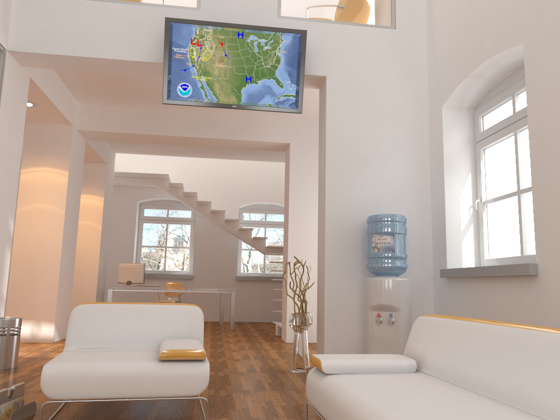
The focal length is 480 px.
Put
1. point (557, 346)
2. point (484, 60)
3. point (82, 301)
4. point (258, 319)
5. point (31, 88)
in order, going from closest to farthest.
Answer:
1. point (557, 346)
2. point (484, 60)
3. point (31, 88)
4. point (82, 301)
5. point (258, 319)

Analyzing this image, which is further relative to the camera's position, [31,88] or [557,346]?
[31,88]

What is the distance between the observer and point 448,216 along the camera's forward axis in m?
4.71

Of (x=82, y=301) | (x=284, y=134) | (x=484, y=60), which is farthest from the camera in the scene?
(x=82, y=301)

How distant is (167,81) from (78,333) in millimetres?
2558

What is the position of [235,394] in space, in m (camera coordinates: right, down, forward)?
(-0.33, 1.37, 3.61)

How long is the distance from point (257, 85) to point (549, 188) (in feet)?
9.20

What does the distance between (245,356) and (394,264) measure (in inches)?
85.2

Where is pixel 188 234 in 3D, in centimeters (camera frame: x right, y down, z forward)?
(-246, 65, 1304)

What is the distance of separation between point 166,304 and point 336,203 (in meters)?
2.11

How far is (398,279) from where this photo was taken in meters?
4.39

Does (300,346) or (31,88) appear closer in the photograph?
(300,346)

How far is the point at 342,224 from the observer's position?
4867 millimetres

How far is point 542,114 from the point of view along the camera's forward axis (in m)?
3.35

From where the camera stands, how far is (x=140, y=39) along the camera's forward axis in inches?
192

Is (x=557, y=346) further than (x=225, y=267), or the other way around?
(x=225, y=267)

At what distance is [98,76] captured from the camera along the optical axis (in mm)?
6187

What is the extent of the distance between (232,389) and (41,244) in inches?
161

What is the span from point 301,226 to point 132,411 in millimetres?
4543

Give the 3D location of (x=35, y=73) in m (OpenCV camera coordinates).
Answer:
(-2.73, -1.53, 5.41)

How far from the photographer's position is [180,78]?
4742mm

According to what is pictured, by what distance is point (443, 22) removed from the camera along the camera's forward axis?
4919mm

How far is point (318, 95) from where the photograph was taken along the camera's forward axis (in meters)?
6.63
